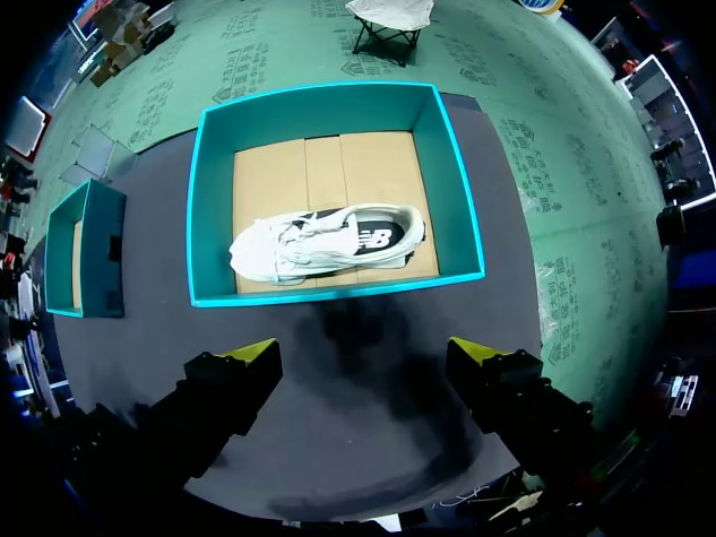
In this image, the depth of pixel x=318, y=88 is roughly 274 mm.
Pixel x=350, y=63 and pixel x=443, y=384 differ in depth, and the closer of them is pixel x=443, y=384.
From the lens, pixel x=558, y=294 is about 1234 mm away.
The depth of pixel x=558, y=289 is 1237 mm.
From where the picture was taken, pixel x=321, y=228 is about 299 mm away.
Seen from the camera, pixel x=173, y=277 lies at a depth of 376 mm.
